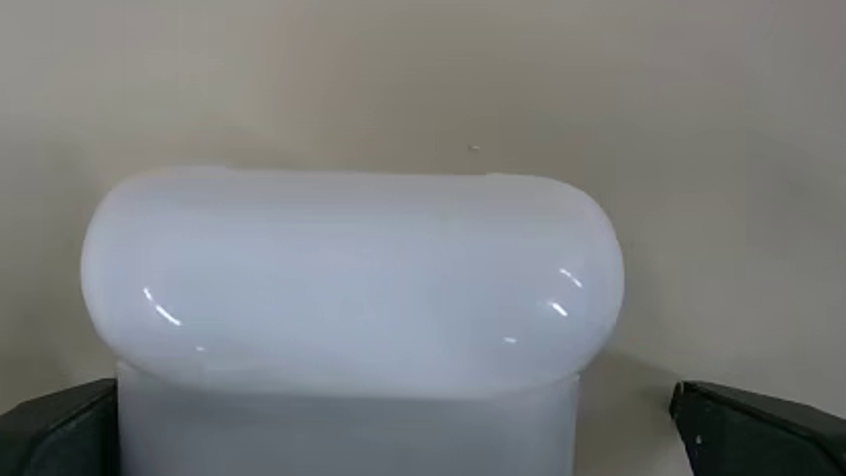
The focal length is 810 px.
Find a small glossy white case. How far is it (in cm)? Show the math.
Position in the image: (350, 397)
Edges: (119, 392), (577, 402)
Size in the image = sqrt((577 - 119)**2 + (402 - 392)**2) = 458 px
True size ~ 4.6 cm
Depth = focal length * true size / size in the image = 810 * 4.6 / 458 = 8.1 cm
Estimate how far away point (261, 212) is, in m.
0.073
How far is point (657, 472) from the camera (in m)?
0.101
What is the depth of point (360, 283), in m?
0.071
